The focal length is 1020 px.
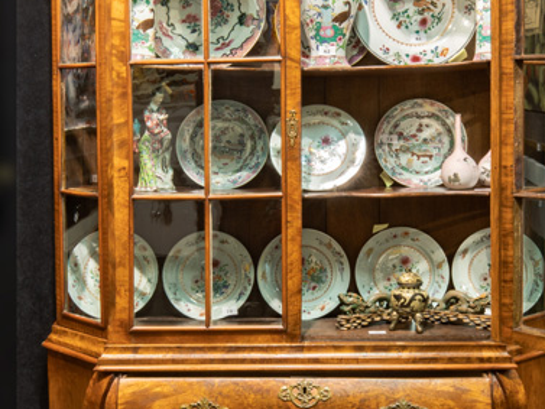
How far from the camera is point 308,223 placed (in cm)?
279

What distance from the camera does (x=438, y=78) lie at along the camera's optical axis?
280 centimetres

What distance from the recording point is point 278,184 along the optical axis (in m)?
2.60

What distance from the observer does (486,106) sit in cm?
277

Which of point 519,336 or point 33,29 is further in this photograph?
point 33,29

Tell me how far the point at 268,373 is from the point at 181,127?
66 cm

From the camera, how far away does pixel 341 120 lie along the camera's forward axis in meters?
2.79

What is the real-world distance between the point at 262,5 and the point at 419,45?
0.44 meters

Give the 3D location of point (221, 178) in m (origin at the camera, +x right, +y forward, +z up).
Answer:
(-0.13, 2.61, 0.06)

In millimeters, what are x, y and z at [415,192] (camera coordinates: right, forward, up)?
(370, 2624, 29)

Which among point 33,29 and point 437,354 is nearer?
point 437,354

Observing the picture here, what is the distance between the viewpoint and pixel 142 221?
8.49ft

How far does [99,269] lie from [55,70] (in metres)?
0.58

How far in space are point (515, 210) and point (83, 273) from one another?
1.17 meters

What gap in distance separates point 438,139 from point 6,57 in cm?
129

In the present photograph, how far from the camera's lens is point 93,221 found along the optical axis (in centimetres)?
277

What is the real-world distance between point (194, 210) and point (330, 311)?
49 centimetres

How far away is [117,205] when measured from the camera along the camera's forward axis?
2556mm

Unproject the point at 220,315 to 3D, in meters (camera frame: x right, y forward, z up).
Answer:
(-0.13, 2.59, -0.28)

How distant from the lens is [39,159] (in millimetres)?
3016
